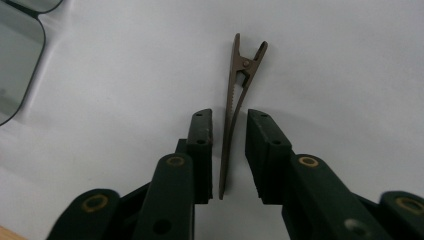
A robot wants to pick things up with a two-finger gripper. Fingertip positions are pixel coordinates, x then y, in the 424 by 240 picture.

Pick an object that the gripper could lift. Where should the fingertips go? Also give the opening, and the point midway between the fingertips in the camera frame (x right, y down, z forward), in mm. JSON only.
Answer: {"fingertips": [[192, 59], [283, 94]], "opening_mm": 48, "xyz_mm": [13, -21, 106]}

